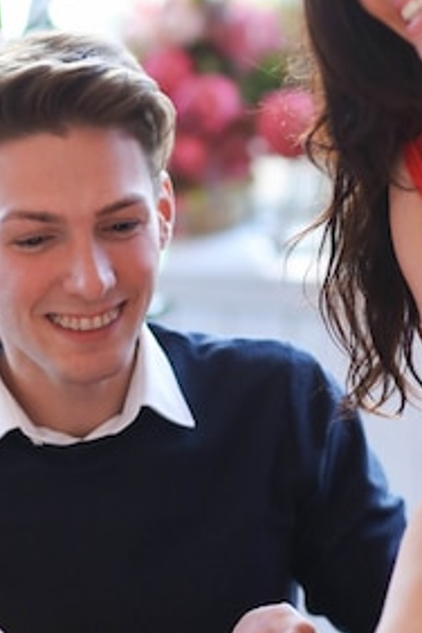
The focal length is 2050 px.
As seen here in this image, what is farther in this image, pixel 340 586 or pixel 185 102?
pixel 185 102

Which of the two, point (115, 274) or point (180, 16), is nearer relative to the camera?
point (115, 274)

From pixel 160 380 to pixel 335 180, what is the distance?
32cm

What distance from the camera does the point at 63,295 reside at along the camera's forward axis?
85.6 inches

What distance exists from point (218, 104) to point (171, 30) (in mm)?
209

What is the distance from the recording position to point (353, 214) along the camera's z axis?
2.16 metres

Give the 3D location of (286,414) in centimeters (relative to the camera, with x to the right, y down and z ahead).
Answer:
(9, 11, 233)

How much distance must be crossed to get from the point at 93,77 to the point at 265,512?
1.70ft

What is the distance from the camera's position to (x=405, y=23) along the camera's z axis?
6.68 ft

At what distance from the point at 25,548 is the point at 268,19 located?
2.06 metres

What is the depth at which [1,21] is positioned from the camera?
129 inches

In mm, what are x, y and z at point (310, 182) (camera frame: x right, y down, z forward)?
(199, -266, 4102)

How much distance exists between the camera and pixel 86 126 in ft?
7.30

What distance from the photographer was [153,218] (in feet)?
7.38

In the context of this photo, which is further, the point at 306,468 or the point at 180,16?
the point at 180,16

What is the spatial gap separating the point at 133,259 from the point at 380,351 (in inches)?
11.1

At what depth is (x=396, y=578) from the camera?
180 cm

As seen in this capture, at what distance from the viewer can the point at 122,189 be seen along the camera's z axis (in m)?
2.21

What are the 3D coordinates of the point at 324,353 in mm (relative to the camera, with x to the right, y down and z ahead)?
(211, 69, 3818)

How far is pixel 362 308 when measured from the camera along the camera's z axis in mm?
2233

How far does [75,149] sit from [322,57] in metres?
0.29
